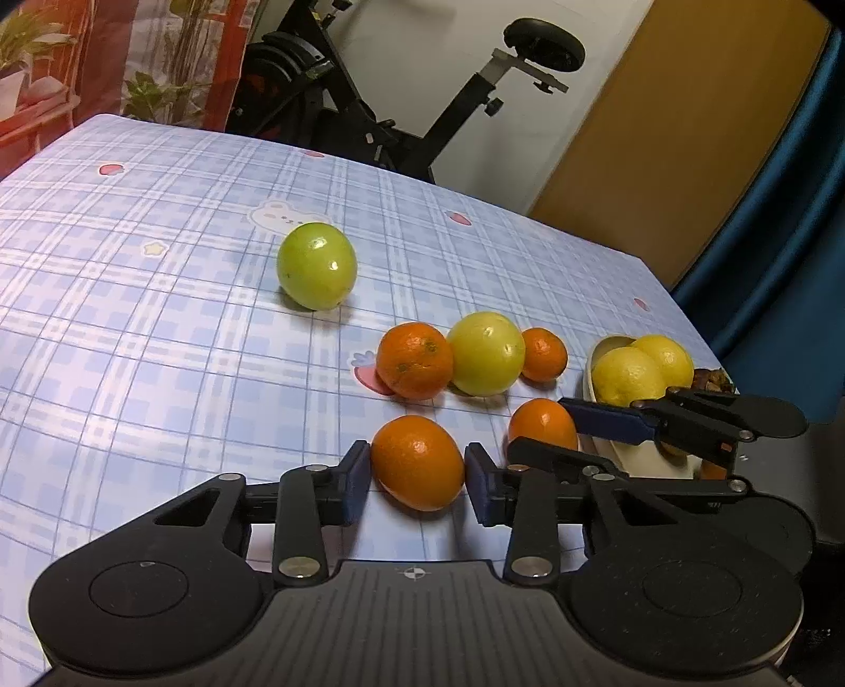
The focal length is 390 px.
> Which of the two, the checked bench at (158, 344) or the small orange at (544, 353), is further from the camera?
the small orange
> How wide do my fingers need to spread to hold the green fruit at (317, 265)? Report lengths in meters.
0.043 meters
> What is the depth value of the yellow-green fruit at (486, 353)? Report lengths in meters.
0.198 meters
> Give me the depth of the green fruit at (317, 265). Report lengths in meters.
0.191 meters
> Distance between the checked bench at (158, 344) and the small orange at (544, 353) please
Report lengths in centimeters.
21.8 centimeters
